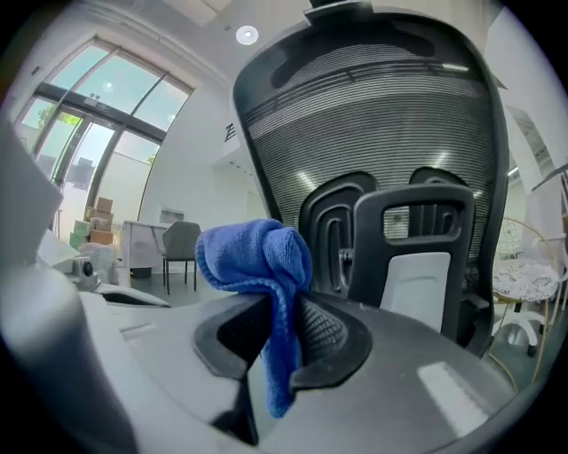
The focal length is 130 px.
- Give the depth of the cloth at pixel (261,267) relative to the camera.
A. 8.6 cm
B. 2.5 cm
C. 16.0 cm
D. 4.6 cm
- A.
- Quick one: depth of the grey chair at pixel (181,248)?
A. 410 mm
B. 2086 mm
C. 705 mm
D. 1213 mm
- D.
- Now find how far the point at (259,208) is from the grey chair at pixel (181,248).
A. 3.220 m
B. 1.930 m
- A.
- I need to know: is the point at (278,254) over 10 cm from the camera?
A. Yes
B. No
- B.
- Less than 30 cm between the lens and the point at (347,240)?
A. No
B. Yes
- B.
